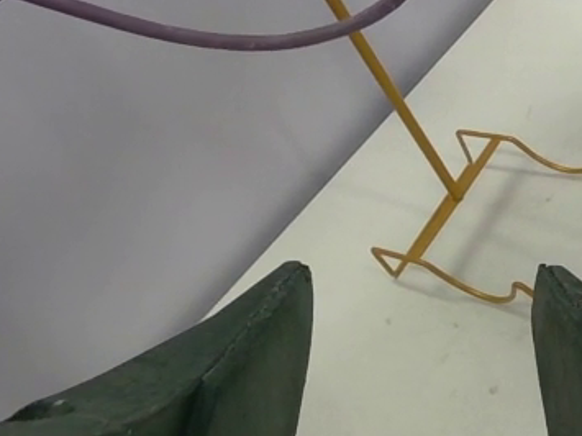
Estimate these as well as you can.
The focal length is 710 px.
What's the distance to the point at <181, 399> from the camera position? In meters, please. The camera is 0.08 m from the point at <181, 399>.
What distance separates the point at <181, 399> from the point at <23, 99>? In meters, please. It comes to 0.65 m.
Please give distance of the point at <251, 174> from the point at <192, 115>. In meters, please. roughly 0.10 m
